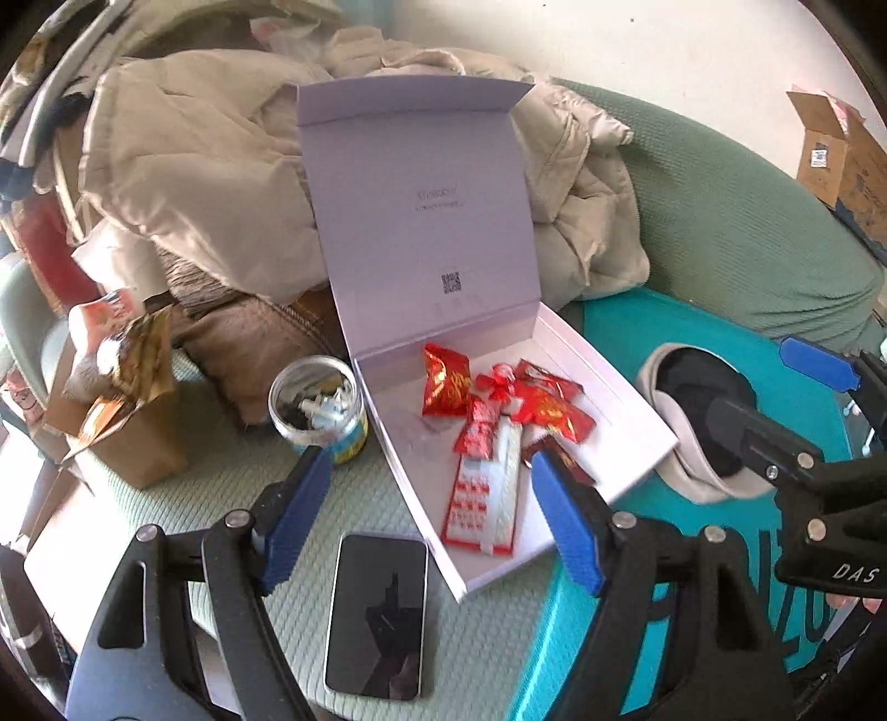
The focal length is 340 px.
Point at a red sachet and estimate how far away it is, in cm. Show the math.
Position in the image: (448, 384)
Edge pixels: (445, 415), (448, 349)
Apparent size = sqrt((448 - 445)**2 + (415 - 349)**2) = 66 px
Real size ~ 6.5 cm
Distance from the camera = focal length * real size / apparent size = 340 * 6.5 / 66 = 33.5 cm
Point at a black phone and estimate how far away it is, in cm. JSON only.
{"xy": [377, 614], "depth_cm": 19.7}
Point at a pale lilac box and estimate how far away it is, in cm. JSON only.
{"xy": [414, 163], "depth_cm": 27.9}
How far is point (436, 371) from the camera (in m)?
0.326
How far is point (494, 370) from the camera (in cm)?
33.9
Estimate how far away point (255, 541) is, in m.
0.066
